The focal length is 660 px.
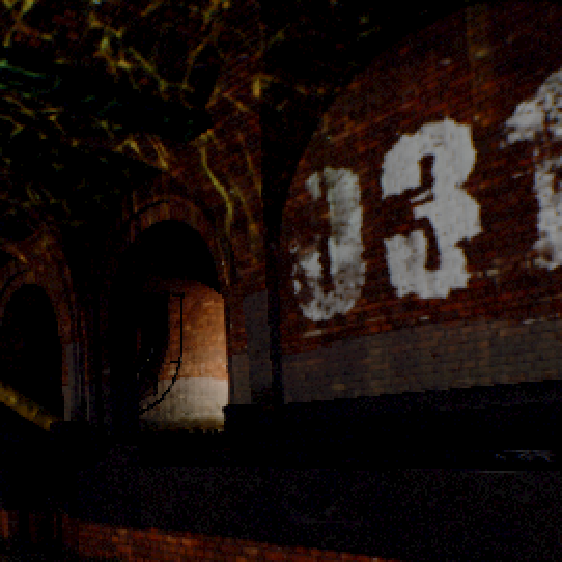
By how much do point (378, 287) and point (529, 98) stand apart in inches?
92.9

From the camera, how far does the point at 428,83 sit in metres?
8.34

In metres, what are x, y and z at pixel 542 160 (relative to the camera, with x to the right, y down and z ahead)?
(2.41, -1.05, 7.36)

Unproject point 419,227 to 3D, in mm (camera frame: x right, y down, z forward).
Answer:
(1461, -511, 8128)

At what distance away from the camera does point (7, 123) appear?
9.10m

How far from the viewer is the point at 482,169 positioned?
305 inches

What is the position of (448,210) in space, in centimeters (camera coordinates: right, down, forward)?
(171, -66, 792)

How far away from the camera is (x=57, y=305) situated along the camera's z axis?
13328mm

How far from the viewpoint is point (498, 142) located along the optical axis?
7681 mm

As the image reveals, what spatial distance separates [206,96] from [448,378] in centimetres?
445

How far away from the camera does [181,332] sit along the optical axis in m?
19.1

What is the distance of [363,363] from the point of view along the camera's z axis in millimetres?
8338

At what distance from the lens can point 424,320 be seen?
7.91 metres

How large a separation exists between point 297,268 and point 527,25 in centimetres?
351

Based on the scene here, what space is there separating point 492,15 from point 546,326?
3280 mm

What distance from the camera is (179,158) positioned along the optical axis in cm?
965

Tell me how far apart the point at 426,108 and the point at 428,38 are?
776 mm
